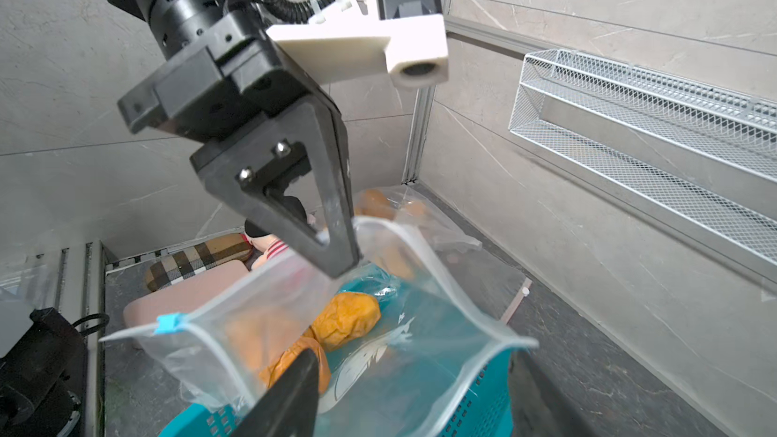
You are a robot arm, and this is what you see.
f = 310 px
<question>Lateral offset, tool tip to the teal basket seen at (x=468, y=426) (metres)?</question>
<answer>0.064 m to the right</answer>
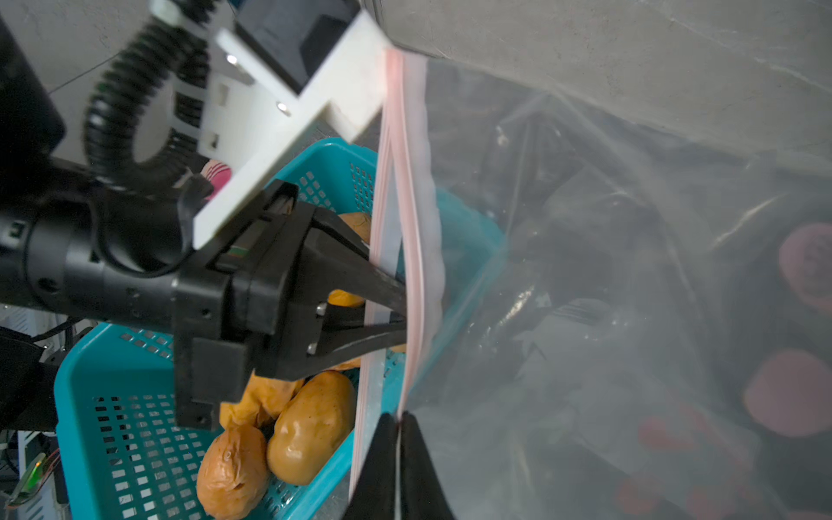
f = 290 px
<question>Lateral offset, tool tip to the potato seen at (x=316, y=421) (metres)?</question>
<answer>0.074 m to the left</answer>
